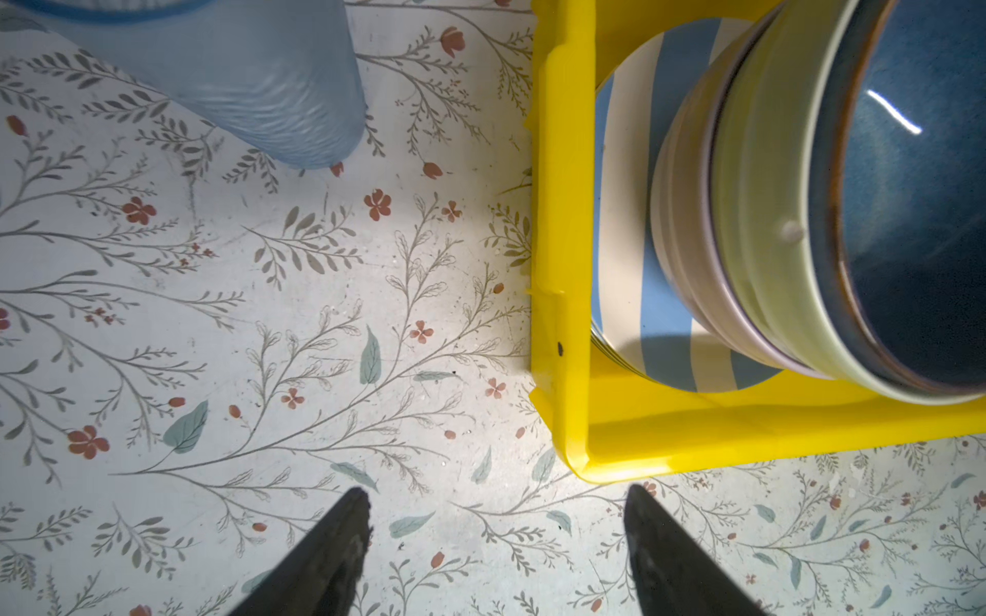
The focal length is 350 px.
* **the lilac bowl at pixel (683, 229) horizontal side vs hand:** right
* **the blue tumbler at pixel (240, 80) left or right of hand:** left
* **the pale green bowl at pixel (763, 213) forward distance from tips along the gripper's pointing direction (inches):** 1.8
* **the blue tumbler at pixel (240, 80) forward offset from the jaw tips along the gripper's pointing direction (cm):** 5.8
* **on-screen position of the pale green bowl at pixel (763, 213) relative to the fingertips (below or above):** above
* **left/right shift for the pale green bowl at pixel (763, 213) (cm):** 8.5 to the right
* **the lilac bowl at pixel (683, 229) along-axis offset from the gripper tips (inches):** 3.2
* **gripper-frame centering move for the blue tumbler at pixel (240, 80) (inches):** 2.9 to the left / 3.9 up
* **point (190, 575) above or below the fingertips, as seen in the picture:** below
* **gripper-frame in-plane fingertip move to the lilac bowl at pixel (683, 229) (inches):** 3.2 to the right / 2.0 up
